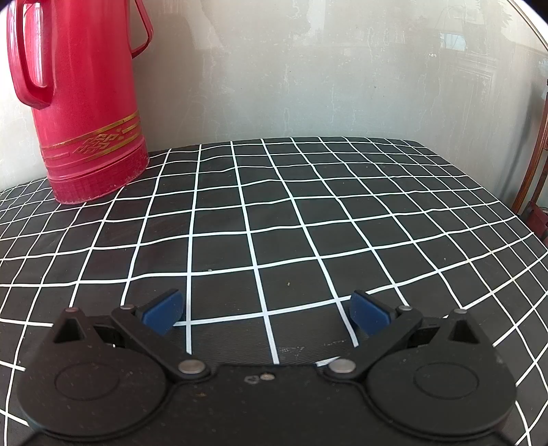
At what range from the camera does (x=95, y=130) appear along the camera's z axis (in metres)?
0.21

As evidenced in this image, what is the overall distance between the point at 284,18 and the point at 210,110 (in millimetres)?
188

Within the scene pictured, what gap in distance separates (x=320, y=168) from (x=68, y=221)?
293 millimetres

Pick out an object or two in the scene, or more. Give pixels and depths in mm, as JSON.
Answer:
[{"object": "tall red thermos jug", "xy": [82, 100], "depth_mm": 185}, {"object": "grid-patterned tablecloth", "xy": [274, 213], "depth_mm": 219}]

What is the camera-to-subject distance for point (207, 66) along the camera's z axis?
1.006ft

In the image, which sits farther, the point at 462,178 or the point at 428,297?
the point at 462,178

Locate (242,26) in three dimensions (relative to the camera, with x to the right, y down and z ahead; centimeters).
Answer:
(-3.7, -29.7, 27.8)

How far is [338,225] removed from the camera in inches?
8.15

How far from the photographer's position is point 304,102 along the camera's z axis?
368 mm

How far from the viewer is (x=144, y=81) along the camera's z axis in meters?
0.30

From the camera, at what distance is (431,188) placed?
27.0 cm

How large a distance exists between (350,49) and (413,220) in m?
0.31

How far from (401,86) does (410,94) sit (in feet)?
0.10

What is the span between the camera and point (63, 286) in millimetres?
145

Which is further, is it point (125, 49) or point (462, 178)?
point (462, 178)

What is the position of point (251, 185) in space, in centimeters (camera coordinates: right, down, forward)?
(-1.6, -4.9, 25.9)

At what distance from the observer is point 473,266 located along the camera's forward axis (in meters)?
0.16

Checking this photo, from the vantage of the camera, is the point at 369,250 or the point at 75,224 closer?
the point at 369,250
